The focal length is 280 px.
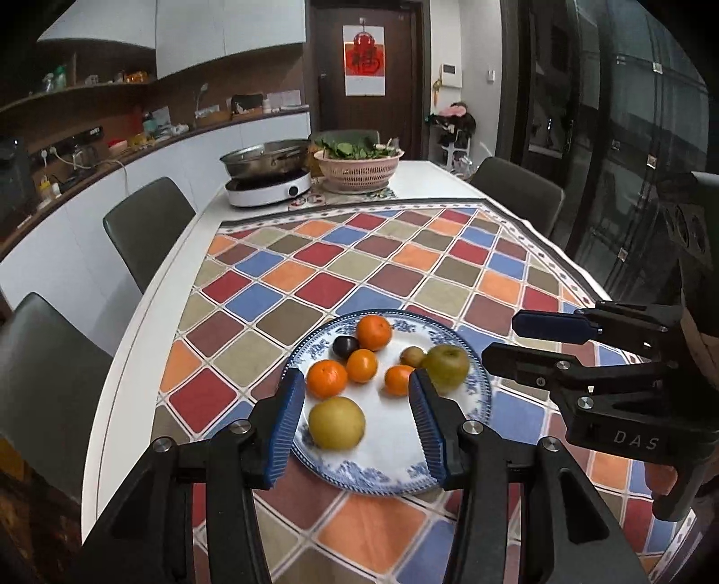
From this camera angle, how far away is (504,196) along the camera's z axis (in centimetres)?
70.2

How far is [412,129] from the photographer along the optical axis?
2002 millimetres

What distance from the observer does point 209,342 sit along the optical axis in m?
0.327

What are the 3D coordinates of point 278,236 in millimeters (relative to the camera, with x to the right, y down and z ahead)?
(-159, -141, 536)

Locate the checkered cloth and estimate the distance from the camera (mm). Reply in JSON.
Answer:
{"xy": [404, 260], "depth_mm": 453}

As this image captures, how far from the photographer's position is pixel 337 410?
21.1 centimetres

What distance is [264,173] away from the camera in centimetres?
61.8

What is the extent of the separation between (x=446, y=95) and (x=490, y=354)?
2404mm

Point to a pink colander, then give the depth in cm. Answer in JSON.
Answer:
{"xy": [357, 168], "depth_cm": 62.1}

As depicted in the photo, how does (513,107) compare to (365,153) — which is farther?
(513,107)

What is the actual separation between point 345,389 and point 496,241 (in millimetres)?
443

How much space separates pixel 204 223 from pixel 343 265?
1.476 ft

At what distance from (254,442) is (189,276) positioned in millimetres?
475

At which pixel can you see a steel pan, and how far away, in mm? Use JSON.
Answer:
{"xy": [265, 157], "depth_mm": 578}

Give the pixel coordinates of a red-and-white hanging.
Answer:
(364, 61)

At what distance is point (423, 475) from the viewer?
196 millimetres

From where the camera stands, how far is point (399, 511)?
18.2cm

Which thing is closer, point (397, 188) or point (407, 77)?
point (397, 188)

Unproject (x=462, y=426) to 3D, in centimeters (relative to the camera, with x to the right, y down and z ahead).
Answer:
(3.4, 3.9, 7.8)

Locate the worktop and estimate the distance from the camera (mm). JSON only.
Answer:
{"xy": [148, 314], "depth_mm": 370}

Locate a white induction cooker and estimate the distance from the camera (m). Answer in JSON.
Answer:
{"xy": [269, 191], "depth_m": 0.626}

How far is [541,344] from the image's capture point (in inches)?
12.06

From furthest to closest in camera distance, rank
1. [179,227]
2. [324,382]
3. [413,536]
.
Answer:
[179,227] > [324,382] > [413,536]
